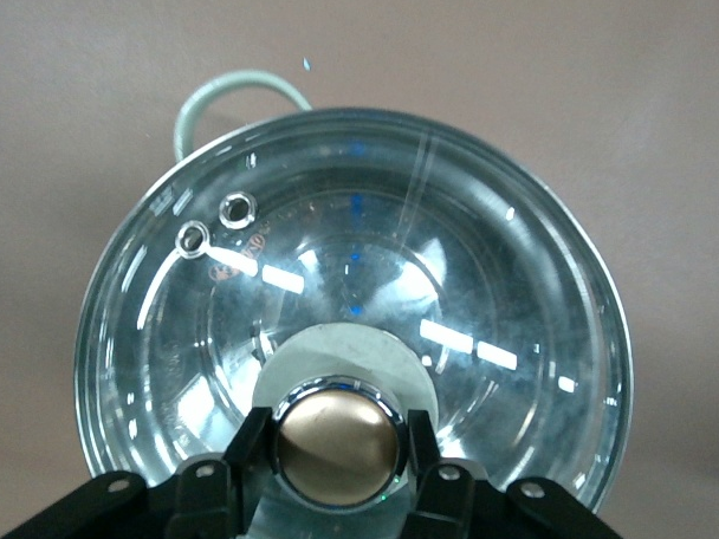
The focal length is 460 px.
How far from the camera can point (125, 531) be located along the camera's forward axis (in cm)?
10.2

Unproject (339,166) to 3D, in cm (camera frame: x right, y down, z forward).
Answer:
(-0.9, -4.7, 21.0)

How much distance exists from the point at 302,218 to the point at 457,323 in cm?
9.1

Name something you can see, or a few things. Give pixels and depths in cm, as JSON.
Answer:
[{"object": "knob", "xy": [339, 452], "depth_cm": 14.5}, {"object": "lid", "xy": [354, 331], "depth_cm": 17.3}]

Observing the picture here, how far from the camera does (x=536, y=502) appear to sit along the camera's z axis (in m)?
0.102

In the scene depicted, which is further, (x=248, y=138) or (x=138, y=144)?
(x=138, y=144)

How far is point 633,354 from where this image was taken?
0.347 m

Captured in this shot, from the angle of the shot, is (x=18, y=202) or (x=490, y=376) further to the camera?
(x=18, y=202)

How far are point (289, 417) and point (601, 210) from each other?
29.2 cm

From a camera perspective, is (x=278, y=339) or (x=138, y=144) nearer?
(x=278, y=339)

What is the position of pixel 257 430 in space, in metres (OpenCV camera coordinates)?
(-0.032, 0.050, 0.141)

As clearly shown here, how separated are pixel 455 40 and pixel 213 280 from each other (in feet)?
0.787

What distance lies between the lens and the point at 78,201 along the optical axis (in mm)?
340

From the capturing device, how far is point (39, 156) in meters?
0.336

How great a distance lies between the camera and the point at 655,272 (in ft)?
1.120

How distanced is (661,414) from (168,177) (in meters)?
0.389

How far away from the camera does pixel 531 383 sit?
0.702ft

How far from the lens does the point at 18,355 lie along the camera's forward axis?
0.353 m
